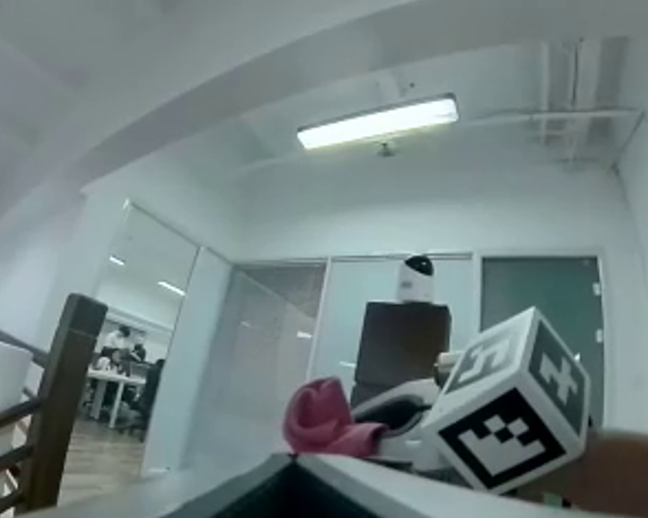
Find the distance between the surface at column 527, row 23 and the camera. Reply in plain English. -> The camera is 79 cm from the surface at column 527, row 23.
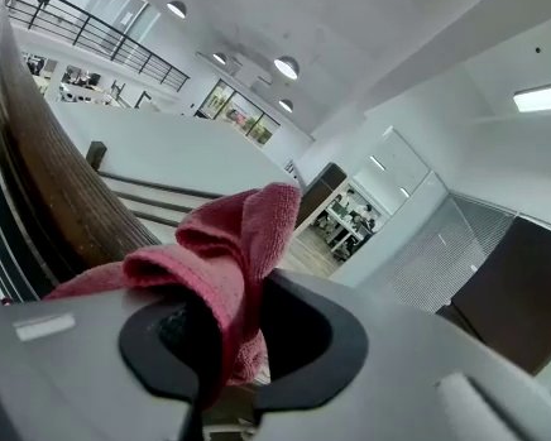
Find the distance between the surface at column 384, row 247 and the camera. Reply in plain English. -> The camera is 258 cm from the surface at column 384, row 247.
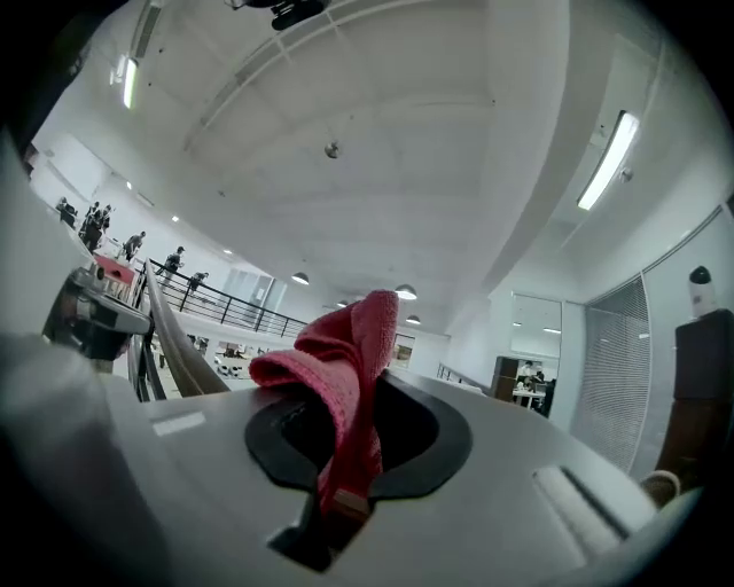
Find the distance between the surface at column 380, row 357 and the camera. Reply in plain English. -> The camera is 9 cm from the surface at column 380, row 357.
